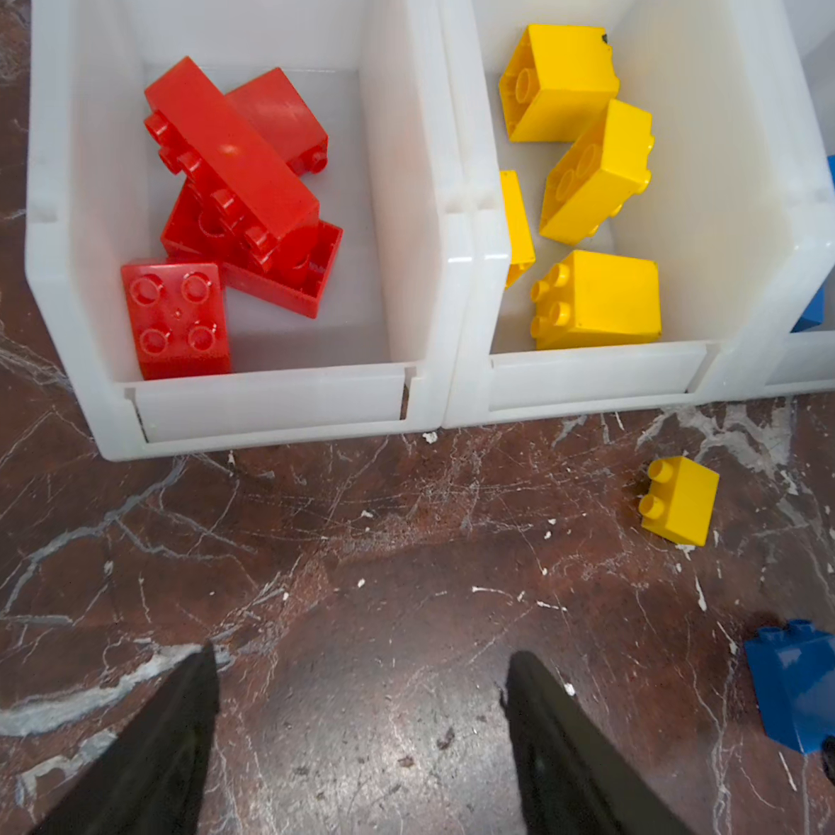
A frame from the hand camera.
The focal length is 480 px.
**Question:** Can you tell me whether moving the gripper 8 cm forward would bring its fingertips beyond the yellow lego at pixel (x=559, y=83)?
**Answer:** No

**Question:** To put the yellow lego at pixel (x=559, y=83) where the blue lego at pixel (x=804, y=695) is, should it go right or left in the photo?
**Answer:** Right

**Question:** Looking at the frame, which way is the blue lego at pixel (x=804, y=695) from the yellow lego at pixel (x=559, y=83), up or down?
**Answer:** Down

